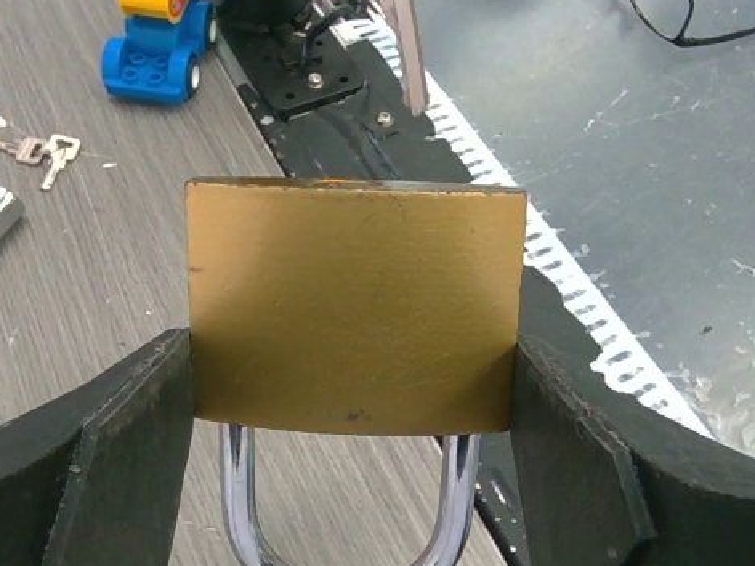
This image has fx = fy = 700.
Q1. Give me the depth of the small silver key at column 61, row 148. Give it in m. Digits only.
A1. 0.43

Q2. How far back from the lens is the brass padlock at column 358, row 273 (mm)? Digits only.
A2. 131

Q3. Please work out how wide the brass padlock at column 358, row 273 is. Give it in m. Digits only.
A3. 0.06

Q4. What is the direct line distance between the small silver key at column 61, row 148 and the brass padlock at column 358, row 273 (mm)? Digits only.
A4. 365

